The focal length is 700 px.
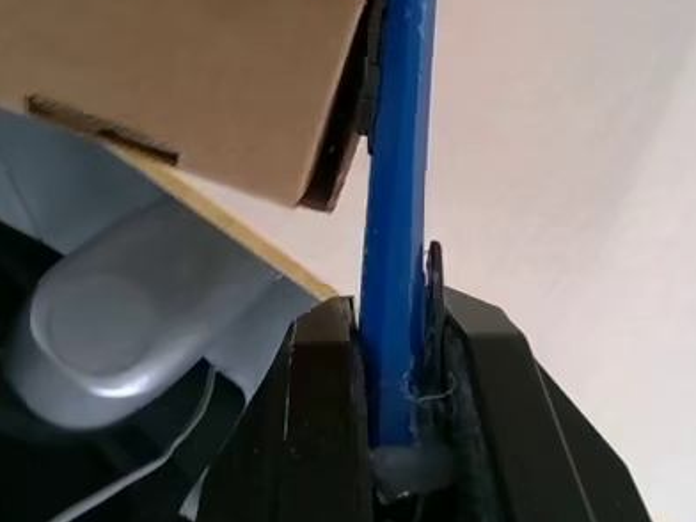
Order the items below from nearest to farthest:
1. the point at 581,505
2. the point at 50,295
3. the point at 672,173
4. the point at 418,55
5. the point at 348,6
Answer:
1. the point at 581,505
2. the point at 418,55
3. the point at 348,6
4. the point at 672,173
5. the point at 50,295

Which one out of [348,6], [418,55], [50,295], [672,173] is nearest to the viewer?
[418,55]

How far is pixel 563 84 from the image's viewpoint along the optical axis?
0.706 feet

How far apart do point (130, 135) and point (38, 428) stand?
302mm

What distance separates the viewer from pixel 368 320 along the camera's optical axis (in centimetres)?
8.1

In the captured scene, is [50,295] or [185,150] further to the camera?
[50,295]

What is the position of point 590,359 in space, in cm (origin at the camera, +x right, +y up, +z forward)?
(8.5, -3.5, 24.7)

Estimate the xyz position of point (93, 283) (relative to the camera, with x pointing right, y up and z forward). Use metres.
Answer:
(-0.143, -0.012, 0.393)

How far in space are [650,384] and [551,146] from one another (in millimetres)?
95

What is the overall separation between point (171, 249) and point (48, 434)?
0.404 ft

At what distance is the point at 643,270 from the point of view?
234 mm

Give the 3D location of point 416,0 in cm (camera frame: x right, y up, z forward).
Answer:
(0.9, 3.5, 9.3)

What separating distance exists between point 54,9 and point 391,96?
3.26 inches

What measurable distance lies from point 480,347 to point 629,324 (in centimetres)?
18.5

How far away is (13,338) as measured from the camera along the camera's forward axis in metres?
0.379

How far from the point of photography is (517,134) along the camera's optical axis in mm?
222

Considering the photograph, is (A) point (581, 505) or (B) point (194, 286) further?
(B) point (194, 286)

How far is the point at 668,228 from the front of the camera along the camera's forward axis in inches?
8.96

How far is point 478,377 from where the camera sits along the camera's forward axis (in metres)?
0.073

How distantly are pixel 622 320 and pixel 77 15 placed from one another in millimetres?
194

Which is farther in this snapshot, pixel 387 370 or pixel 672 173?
pixel 672 173

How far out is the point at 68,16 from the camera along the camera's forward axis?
0.448 feet

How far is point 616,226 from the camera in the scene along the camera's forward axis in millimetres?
230
